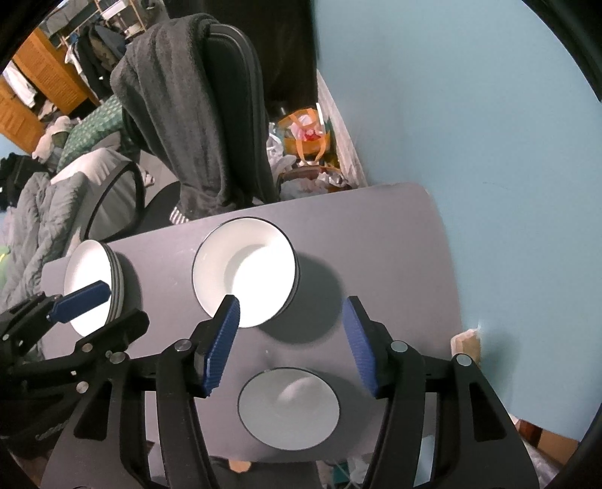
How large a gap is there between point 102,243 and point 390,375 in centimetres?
42.2

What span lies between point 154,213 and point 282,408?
603 mm

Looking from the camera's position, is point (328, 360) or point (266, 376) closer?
point (266, 376)

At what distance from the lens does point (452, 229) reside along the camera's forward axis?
25.4cm

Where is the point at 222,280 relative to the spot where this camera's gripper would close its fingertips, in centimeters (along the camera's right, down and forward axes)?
(-8.6, 0.7, 14.1)

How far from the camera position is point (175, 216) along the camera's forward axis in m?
0.57

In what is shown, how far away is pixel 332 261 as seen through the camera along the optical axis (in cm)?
28.8

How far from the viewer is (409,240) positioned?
28.2 centimetres

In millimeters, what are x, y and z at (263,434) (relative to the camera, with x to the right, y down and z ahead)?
(-32, 210, 192)

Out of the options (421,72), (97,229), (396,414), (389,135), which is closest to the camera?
(396,414)

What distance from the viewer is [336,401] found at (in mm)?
195

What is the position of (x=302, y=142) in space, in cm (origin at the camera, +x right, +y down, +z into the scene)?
(3.7, -38.4, 81.9)

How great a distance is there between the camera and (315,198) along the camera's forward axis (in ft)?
1.02

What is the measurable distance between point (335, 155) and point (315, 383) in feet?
2.78

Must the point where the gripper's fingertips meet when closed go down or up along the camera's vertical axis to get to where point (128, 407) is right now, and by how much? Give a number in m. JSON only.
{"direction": "down", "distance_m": 0.018}

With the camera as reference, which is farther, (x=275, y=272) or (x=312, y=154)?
(x=312, y=154)

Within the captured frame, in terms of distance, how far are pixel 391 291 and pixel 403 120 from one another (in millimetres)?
268

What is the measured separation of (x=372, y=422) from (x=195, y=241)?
0.35 metres

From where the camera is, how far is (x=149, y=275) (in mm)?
314

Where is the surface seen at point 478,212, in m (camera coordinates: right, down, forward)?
(0.202, -0.035, 0.191)

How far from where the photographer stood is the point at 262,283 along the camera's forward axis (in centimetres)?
27.4

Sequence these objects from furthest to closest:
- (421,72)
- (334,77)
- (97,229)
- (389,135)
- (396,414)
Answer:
(97,229)
(334,77)
(389,135)
(421,72)
(396,414)

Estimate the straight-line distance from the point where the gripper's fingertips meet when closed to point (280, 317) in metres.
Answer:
0.16

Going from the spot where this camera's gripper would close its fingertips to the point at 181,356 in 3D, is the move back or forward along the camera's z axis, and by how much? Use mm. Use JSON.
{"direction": "back", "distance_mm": 60}

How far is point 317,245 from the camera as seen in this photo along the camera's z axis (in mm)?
295

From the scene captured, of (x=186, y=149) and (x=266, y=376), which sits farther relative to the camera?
(x=186, y=149)

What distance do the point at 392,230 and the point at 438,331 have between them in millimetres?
152
